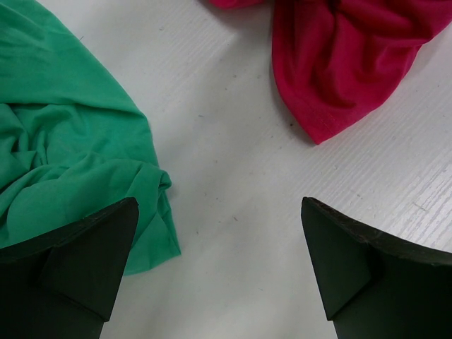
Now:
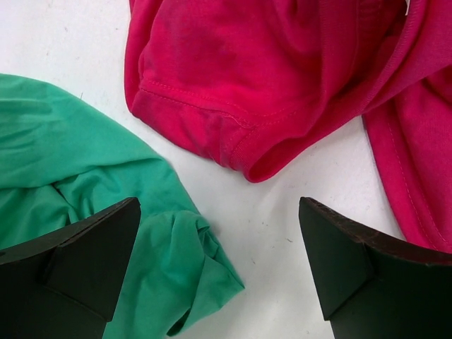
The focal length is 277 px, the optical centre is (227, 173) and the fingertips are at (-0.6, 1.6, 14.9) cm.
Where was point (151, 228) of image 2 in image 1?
[115, 168]
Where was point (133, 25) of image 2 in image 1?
out of view
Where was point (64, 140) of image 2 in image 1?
[44, 70]
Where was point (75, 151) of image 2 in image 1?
[54, 83]
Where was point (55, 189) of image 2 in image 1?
[12, 111]
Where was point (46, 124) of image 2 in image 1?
[33, 48]
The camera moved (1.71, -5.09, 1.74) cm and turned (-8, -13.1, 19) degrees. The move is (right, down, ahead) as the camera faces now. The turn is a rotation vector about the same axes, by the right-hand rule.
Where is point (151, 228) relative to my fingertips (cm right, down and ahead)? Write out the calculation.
Match in image 1: (115, 168)
Lens distortion: small
Without the rotation = (115, 168) rotated by (8, 13.1, -19) degrees = (180, 156)
Disparity in y = 156 - 228 = -72 px
Pixels from centre = 156 - 173 = -17 px
Depth = (focal length * move down - pixels from centre * move ahead) / disparity = (277 * (-5.09) - (-17) * 1.74) / (-72) = (-1409.93 - (-29.58)) / (-72) = -1380.35 / (-72) = 19.2 cm
Right of the camera = (x - centre x) * depth / focal length = (151 - 227) * 19.2 / 277 = -5.3 cm
Down from the camera = (y - centre y) * depth / focal length = (228 - 173) * 19.2 / 277 = 3.8 cm
Offset = (right, down, depth) - fingertips = (-5.3, 3.8, 19.2) - (-0.6, 1.6, 14.9) = (-4.7, 2.2, 4.3) cm
Between the fingers? no
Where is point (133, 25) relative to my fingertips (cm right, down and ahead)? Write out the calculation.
Match in image 1: out of view, so can't triangulate
Depth by eye: about 20.2 cm
Right of the camera: about -7.0 cm
Down from the camera: about -10.9 cm
Offset = (right, down, depth) - fingertips = (-7.0, -10.9, 20.2) - (-0.6, 1.6, 14.9) = (-6.4, -12.5, 5.3) cm
Between the fingers? no
